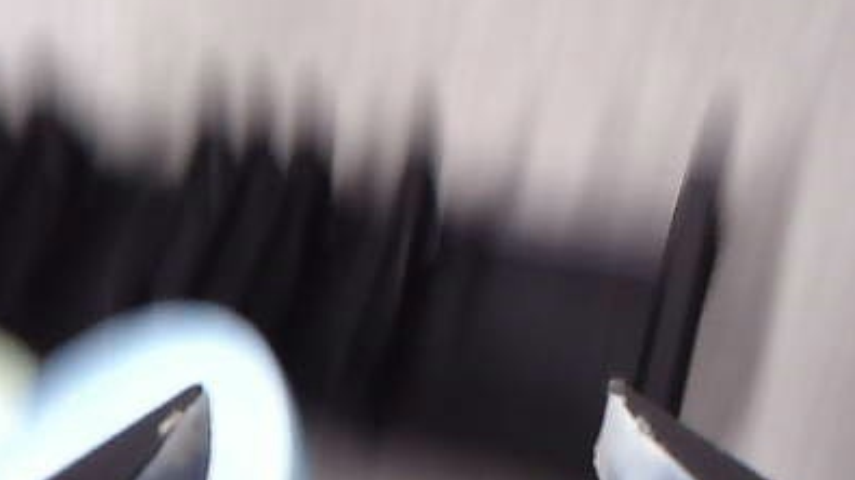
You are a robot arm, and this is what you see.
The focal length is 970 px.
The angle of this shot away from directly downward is 32°.
